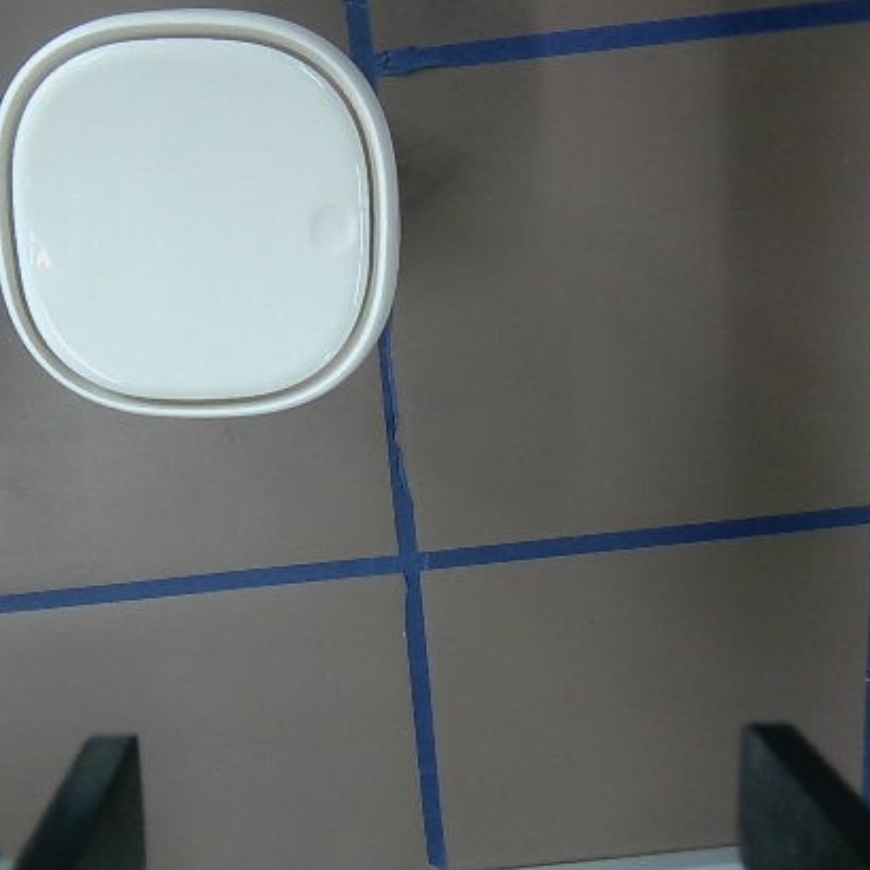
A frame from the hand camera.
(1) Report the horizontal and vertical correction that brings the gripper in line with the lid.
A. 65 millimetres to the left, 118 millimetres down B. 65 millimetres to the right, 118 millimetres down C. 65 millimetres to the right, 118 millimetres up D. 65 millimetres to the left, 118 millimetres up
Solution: D. 65 millimetres to the left, 118 millimetres up
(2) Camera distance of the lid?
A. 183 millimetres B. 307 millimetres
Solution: B. 307 millimetres
